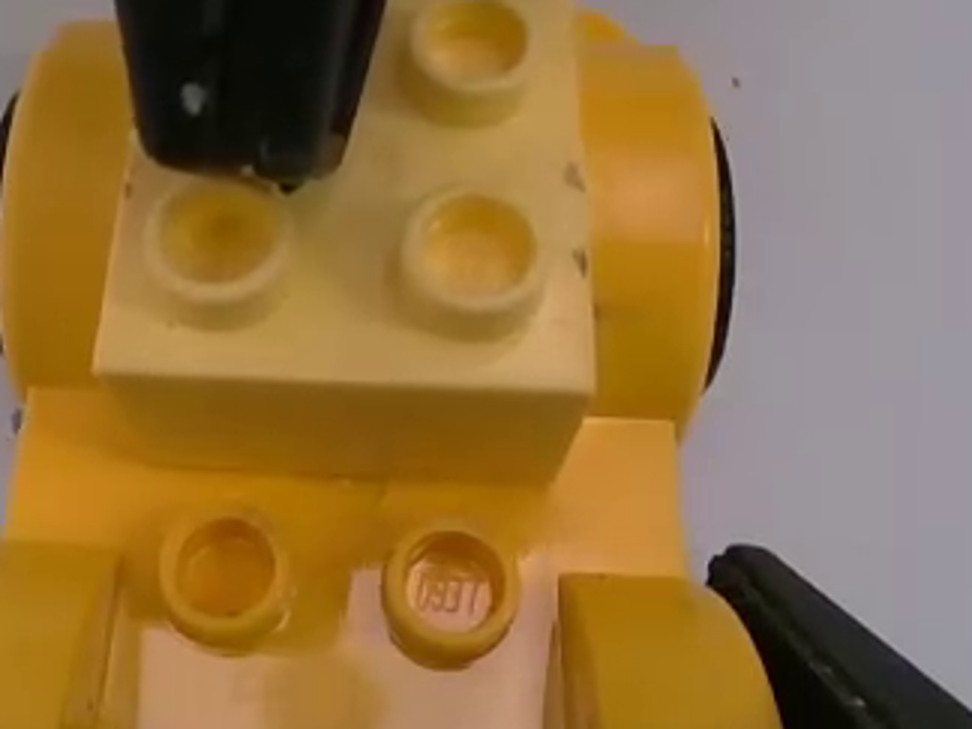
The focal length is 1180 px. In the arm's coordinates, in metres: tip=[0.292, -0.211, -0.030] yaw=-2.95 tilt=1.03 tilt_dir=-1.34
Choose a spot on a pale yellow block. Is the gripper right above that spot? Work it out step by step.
Pale yellow block: pixel (349, 322)
Going straight down, the gripper lands at: (325, 625)
Error right in the picture ≈ 0.003 m
Error up in the picture ≈ 0.013 m
Picture right, in the arm's axes = (cos(yaw), sin(yaw)) = (cos(-2.95), sin(-2.95)) = (-0.982, -0.190)
Picture up, in the arm's axes = (-sin(yaw), cos(yaw)) = (0.190, -0.982)
Move = error right × picture right + error up × picture up = 0.003 × (-0.982, -0.190) + 0.013 × (0.190, -0.982) = (0.000, -0.013) m
Goal = tip + move = (0.292, -0.211) + (0.000, -0.013) = (0.292, -0.224) m
Distance to move = √(0.000² + (-0.013)²) = 0.013 m
Lined up (within 0.02 m)? 0.013 < 0.02, so yes
